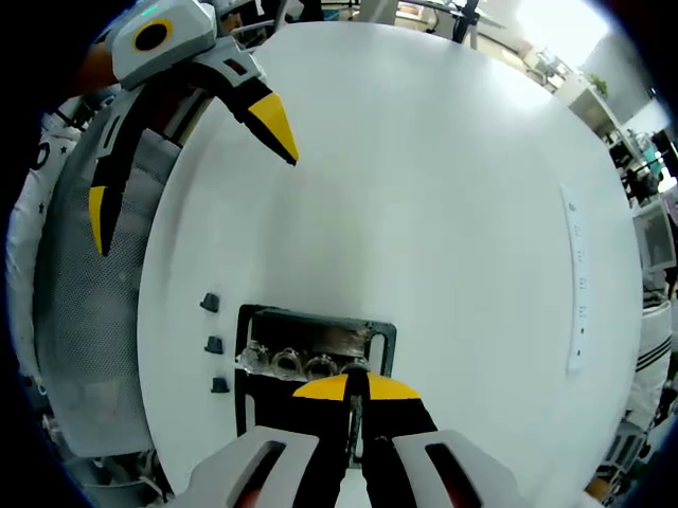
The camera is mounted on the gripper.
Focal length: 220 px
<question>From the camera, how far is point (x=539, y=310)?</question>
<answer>19.7 cm</answer>
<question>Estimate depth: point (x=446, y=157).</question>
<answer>22.3 cm</answer>
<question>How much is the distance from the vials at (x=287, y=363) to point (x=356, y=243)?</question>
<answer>11.7 cm</answer>
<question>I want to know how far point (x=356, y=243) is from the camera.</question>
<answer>20.1 cm</answer>
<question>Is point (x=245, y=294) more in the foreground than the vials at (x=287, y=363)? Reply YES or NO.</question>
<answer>NO</answer>
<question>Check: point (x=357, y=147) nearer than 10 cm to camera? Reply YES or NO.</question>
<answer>NO</answer>
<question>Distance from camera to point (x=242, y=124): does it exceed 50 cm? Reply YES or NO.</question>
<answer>NO</answer>
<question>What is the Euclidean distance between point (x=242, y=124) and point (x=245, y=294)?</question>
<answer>21.8 cm</answer>
